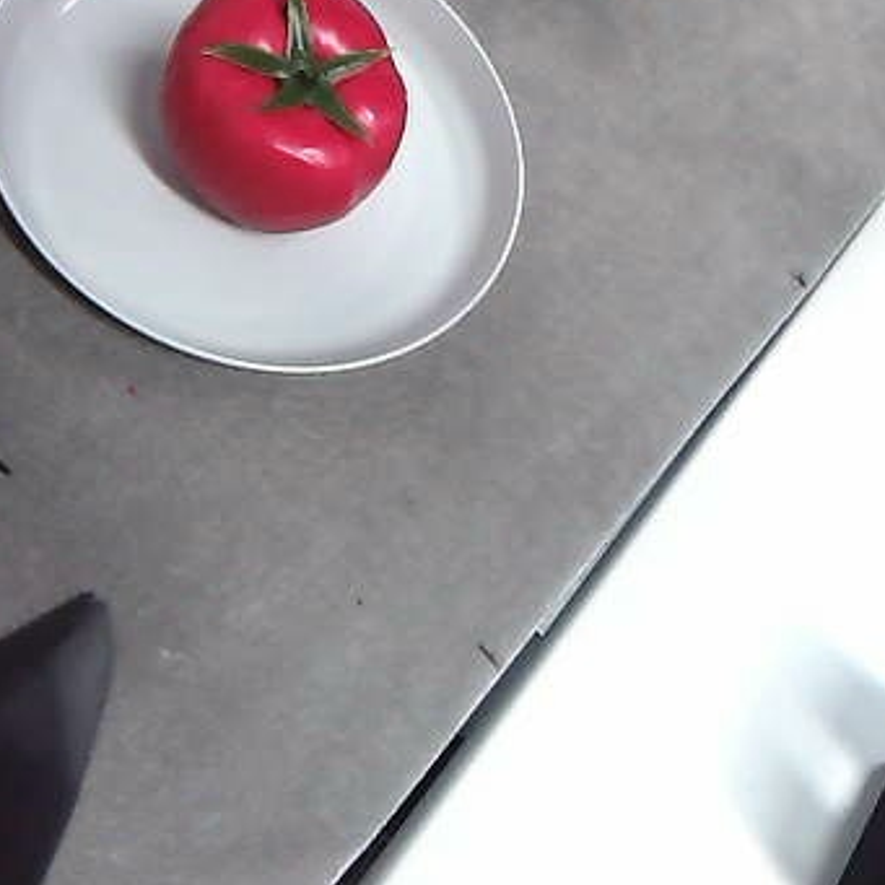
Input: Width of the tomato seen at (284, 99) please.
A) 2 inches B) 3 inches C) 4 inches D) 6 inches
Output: B
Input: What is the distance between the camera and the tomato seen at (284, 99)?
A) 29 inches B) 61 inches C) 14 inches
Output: C
